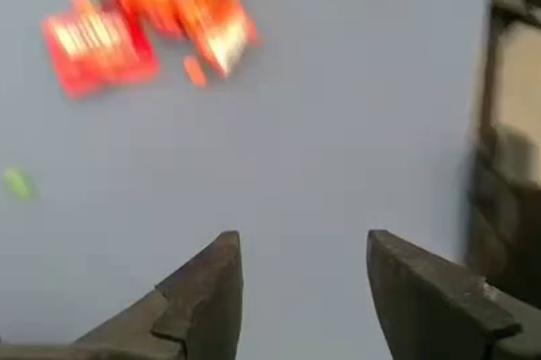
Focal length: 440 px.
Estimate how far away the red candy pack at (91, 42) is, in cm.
38.3
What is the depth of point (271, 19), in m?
0.42
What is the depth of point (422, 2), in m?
0.45
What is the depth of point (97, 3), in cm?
41.1
